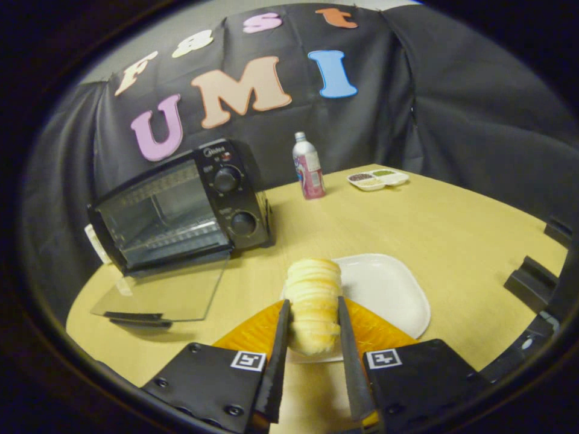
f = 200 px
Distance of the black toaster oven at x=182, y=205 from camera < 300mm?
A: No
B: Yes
A
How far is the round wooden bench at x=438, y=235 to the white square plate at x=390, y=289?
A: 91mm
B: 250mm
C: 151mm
C
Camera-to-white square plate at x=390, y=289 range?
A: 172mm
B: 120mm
A
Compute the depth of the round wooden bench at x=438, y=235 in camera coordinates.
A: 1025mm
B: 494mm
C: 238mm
C
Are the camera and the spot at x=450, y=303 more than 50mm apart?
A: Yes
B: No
A
